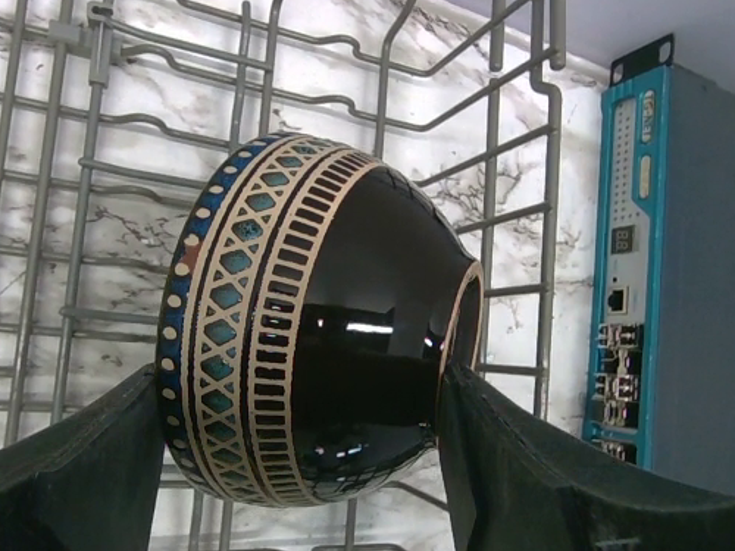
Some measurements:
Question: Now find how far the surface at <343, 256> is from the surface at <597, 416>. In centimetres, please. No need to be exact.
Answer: 26

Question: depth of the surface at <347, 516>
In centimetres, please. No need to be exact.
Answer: 26

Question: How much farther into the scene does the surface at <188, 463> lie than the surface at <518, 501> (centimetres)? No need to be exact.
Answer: 4

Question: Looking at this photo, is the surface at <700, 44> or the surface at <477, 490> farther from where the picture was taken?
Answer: surface at <700, 44>

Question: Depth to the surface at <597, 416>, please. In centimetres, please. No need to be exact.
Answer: 33

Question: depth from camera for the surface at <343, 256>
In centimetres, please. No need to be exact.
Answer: 13

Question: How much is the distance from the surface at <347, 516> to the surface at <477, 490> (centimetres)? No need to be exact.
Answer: 16

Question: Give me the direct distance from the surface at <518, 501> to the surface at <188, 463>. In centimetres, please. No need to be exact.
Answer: 8

